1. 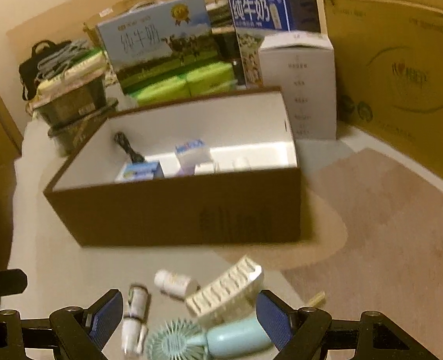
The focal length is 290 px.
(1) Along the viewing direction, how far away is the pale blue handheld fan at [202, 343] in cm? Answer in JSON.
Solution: {"result_cm": 25}
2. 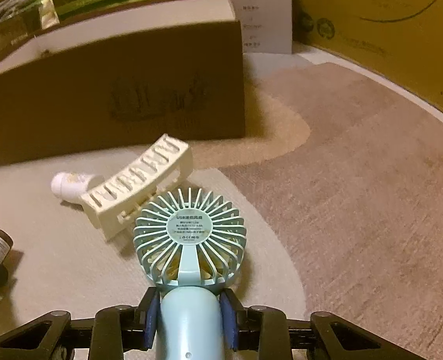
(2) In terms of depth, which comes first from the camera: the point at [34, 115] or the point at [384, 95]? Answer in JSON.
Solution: {"result": "point at [34, 115]"}
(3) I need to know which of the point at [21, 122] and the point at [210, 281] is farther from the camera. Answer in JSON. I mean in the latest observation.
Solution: {"result": "point at [21, 122]"}
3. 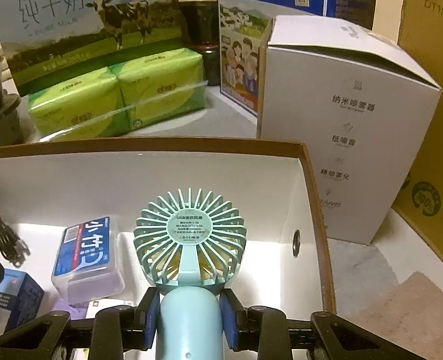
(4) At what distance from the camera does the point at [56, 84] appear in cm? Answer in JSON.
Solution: {"result_cm": 38}
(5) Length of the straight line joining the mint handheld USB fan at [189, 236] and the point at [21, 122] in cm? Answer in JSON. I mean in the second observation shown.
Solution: {"result_cm": 25}
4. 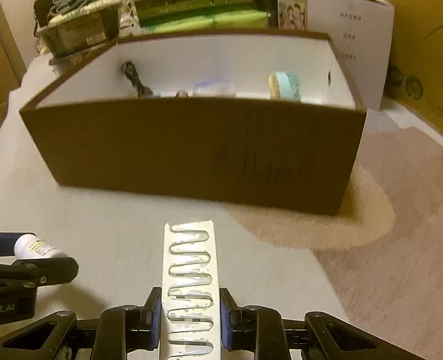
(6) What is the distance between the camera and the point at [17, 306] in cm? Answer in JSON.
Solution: {"result_cm": 11}
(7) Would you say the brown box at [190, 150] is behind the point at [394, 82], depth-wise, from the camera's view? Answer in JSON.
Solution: {"result": false}
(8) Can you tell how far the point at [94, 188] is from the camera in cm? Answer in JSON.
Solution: {"result_cm": 33}
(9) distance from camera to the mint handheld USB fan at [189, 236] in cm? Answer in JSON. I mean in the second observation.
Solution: {"result_cm": 14}
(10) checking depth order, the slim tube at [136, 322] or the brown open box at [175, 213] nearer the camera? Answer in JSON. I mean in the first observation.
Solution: {"result": "slim tube"}
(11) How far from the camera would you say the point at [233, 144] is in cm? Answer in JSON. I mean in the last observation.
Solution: {"result_cm": 25}
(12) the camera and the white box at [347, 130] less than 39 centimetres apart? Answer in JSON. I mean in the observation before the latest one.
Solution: {"result": true}
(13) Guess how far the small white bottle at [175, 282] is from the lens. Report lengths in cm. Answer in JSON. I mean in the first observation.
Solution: {"result_cm": 32}
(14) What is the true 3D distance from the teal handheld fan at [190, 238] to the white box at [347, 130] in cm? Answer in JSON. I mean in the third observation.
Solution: {"result_cm": 15}
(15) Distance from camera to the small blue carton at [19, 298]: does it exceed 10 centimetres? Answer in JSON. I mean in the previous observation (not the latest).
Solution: {"result": true}
